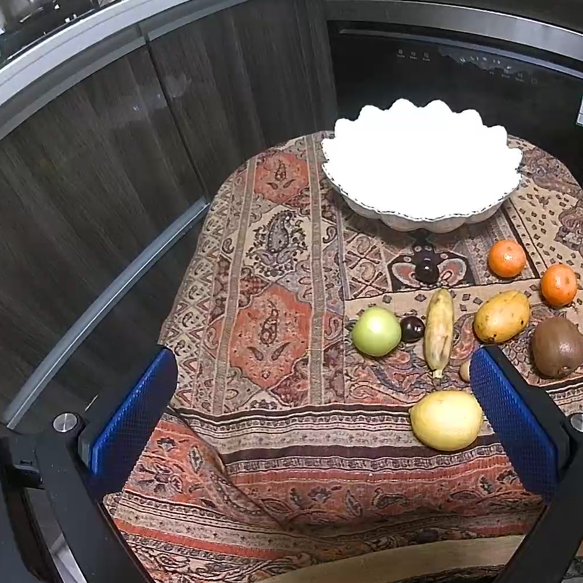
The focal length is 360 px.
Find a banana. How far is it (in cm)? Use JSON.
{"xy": [438, 321], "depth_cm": 34.1}
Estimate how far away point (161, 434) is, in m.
0.272
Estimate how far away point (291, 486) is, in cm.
26.8
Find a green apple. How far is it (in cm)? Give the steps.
Position in the image: (377, 332)
Edge pixels: (366, 354), (388, 310)
Span in the image = sqrt((388 - 366)**2 + (354 - 310)**2) = 49 px
Physical span ~ 4.8 cm
Depth = focal length * physical span / span in the image = 360 * 4.8 / 49 = 35.3 cm
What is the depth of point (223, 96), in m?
0.598
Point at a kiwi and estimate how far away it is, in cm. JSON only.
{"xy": [558, 345], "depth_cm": 27.7}
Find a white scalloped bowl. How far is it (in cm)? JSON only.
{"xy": [435, 166], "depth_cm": 53.1}
